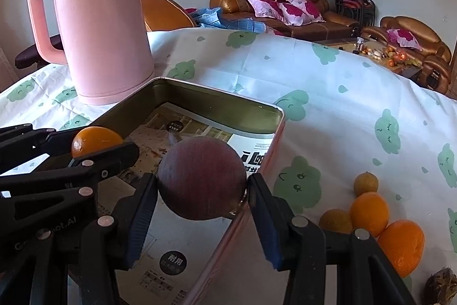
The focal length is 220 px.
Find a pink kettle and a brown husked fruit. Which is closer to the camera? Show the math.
Pink kettle: at (107, 55), depth ≈ 27.1 cm
Brown husked fruit: at (201, 173), depth ≈ 9.9 cm
Depths: 9.9 < 27.1
Closer: brown husked fruit
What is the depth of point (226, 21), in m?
1.315
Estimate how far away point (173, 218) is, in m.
0.159
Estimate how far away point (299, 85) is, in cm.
27.9
